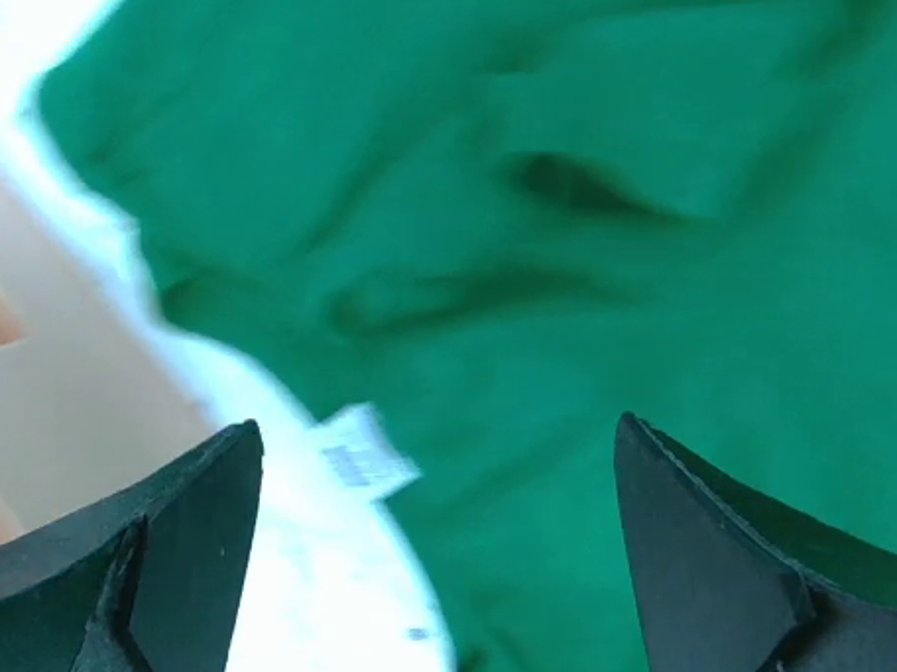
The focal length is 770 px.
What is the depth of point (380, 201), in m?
0.227
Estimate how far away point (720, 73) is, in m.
0.183
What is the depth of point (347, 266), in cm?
23.5
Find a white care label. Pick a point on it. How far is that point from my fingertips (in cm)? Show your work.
Where the fingertips would meet: at (435, 439), depth ≈ 14.9 cm
White care label: at (357, 448), depth ≈ 26.1 cm
Ahead = object depth − fingertip depth = 26.1 − 14.9 = 11.2 cm
Right of the fingertips ≈ -2.8 cm
Down from the fingertips ≈ 1.7 cm
Straight-line distance = √(ahead² + right² + down²) = √(11.2² + (-2.8)² + 1.7²) = 11.7 cm
